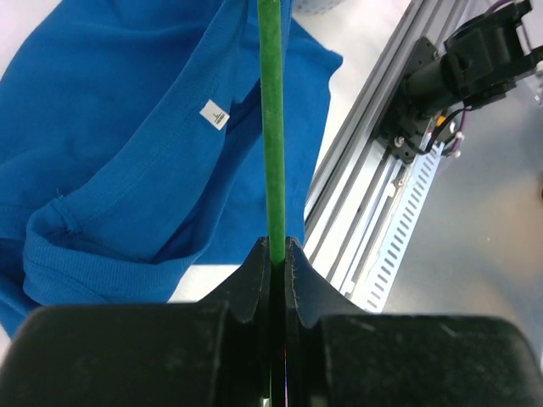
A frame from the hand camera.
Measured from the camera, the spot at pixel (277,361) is 10.5 cm away.
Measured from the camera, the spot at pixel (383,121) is 41.9 cm away.
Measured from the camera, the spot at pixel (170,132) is 21.0 cm away.
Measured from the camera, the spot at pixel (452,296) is 44.8 cm away.
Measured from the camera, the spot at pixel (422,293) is 42.2 cm away.
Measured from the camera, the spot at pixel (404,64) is 46.2 cm away.
